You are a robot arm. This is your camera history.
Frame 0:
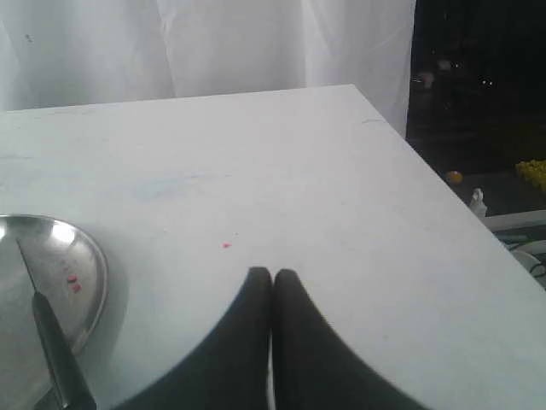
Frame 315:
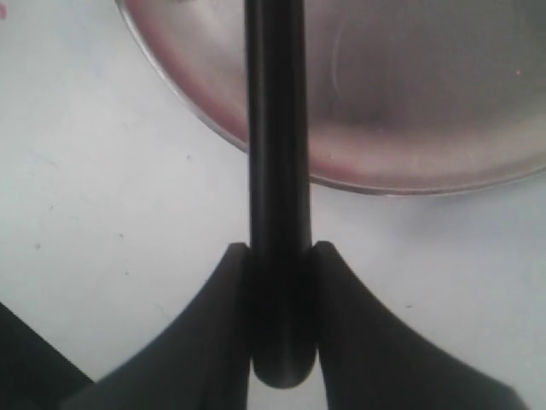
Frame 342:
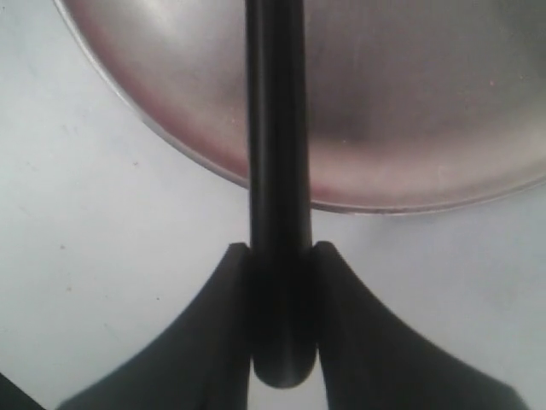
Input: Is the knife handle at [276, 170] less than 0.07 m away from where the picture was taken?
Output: No.
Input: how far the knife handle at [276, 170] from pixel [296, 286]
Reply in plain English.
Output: Roughly 0.031 m.
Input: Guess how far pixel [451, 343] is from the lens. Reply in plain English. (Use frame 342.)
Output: Close to 0.173 m.
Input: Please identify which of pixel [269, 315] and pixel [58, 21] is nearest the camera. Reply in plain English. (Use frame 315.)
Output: Pixel [269, 315], it seems.
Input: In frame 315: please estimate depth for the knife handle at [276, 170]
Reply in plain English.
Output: Roughly 0.112 m from the viewpoint.
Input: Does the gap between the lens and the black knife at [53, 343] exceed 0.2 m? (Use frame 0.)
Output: Yes.
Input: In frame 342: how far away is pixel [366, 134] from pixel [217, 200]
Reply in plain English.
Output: Just about 0.068 m.
